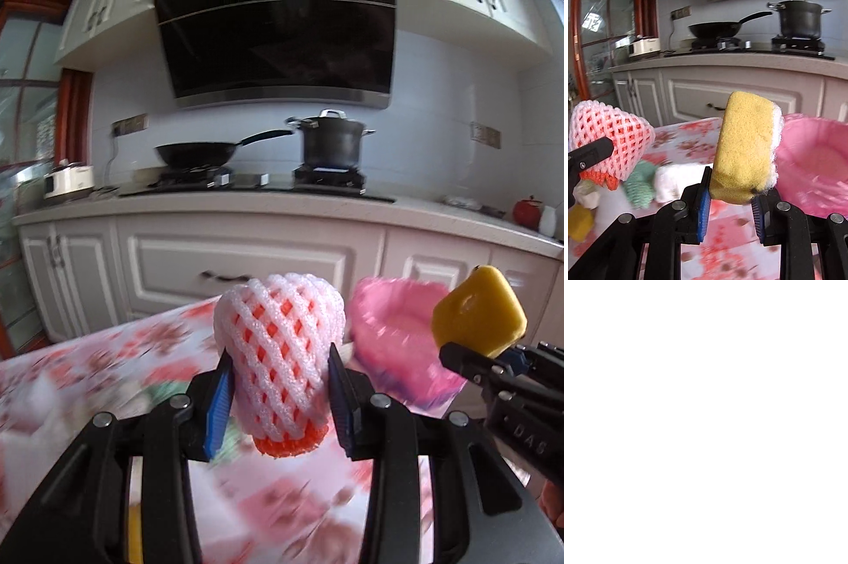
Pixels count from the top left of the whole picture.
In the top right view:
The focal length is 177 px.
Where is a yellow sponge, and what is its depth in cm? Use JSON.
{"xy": [745, 149], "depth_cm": 9.5}
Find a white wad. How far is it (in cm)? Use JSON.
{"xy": [673, 181], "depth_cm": 25.1}
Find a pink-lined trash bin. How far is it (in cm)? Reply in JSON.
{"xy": [828, 166], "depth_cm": 38.9}
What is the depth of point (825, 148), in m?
0.39
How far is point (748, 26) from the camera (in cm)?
101.4
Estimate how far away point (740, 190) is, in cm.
9.1
